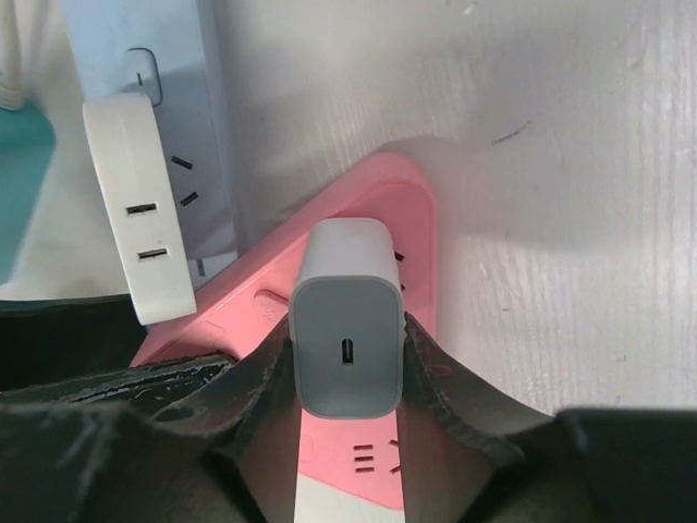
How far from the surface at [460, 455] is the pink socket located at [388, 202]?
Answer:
About 4 in, straight-line.
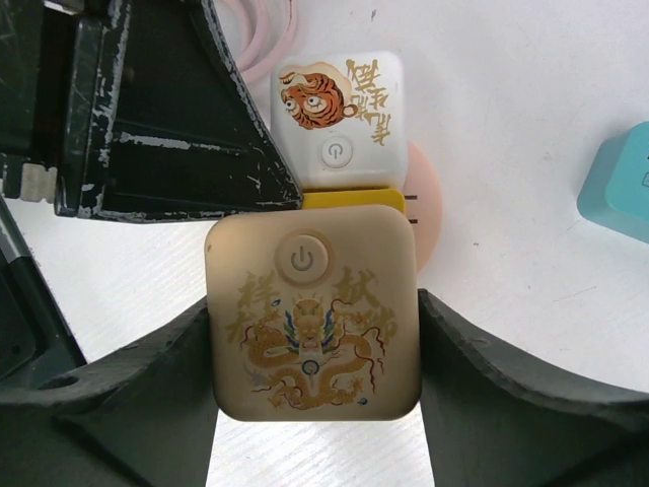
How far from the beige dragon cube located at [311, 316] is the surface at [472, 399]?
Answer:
About 2 in, straight-line.
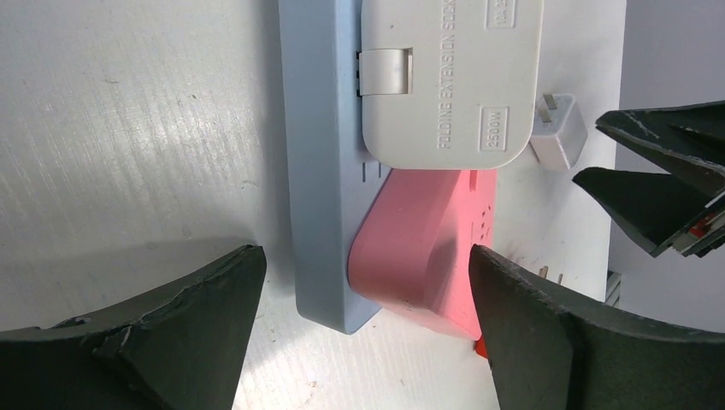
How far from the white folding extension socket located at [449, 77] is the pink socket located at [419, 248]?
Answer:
About 2 in, straight-line.
